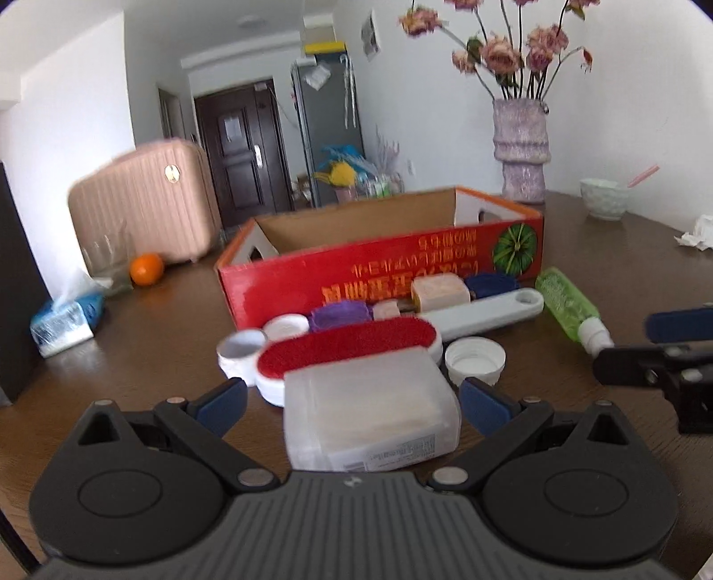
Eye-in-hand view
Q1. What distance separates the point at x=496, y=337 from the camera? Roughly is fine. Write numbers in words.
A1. Twenty-four centimetres

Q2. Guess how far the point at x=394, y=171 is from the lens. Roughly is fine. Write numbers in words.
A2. Two hundred twenty-four centimetres

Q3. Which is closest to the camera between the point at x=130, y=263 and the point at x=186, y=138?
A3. The point at x=130, y=263

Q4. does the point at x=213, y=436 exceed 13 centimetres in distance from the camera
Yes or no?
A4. No

